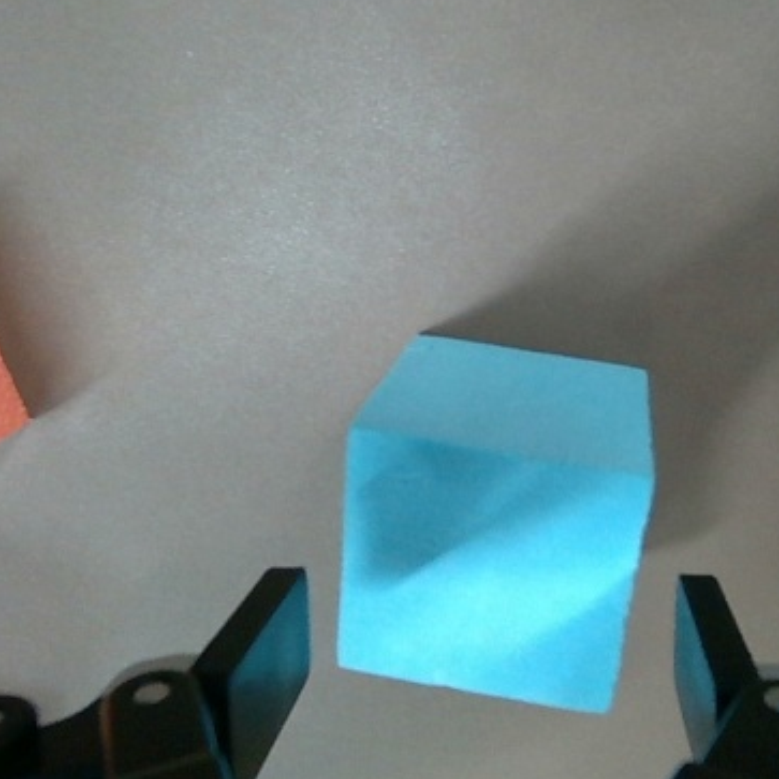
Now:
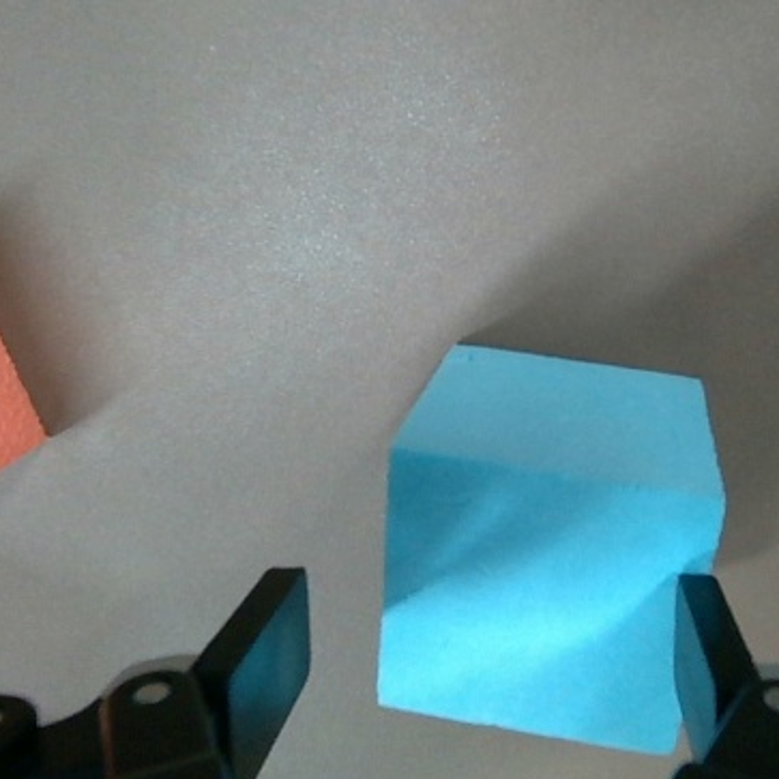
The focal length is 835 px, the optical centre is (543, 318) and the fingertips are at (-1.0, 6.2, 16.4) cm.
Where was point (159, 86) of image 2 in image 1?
[139, 89]
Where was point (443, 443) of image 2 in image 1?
[399, 425]
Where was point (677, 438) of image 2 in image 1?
[616, 423]
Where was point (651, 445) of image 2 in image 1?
[591, 428]
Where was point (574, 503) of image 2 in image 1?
[517, 481]
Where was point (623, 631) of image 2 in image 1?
[564, 598]
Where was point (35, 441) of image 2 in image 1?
[18, 422]
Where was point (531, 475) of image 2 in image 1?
[478, 455]
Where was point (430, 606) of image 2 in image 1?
[385, 575]
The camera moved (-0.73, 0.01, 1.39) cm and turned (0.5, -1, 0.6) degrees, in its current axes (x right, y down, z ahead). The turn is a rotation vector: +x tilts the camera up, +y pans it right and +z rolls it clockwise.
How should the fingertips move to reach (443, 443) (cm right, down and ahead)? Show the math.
Match in image 1: (399, 425)
Lens distortion: small
Without the rotation = (399, 425) rotated by (-0.5, 1, -0.6) degrees = (415, 434)
Parallax in x = 415 − 443 = -28 px
Pixels from centre = 415 − 543 = -128 px
Depth = (focal length × move right − pixels from centre × move ahead) / parallax = (835 × (-0.73) − (-128) × 1.39) / (-28) = (-609.55 − (-177.92)) / (-28) = -431.63 / (-28) = 15.4 cm
Right of the camera = (x − centre x) × depth / focal length = (443 − 543) × 15.4 / 835 = -1.8 cm
Down from the camera = (y − centre y) × depth / focal length = (443 − 318) × 15.4 / 835 = 2.3 cm
Offset = (right, down, depth) − fingertips = (-1.8, 2.3, 15.4) − (-1.0, 6.2, 16.4) = (-0.8, -3.9, -1.0) cm
Between the fingers? no
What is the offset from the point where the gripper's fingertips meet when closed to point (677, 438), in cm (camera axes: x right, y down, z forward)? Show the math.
Match in image 1: (616, 423)
Lens distortion: small
Without the rotation = (616, 423) rotated by (-0.5, 1, -0.6) degrees = (632, 430)
Parallax in x = 632 − 677 = -45 px
Pixels from centre = 632 − 543 = 89 px
Depth = (focal length × move right − pixels from centre × move ahead) / parallax = (835 × (-0.73) − 89 × 1.39) / (-45) = (-609.55 − 123.71) / (-45) = -733.26 / (-45) = 16.3 cm
Right of the camera = (x − centre x) × depth / focal length = (677 − 543) × 16.3 / 835 = 2.6 cm
Down from the camera = (y − centre y) × depth / focal length = (438 − 318) × 16.3 / 835 = 2.3 cm
Offset = (right, down, depth) − fingertips = (2.6, 2.3, 16.3) − (-1.0, 6.2, 16.4) = (3.6, -3.9, -0.1) cm
Between the fingers? no
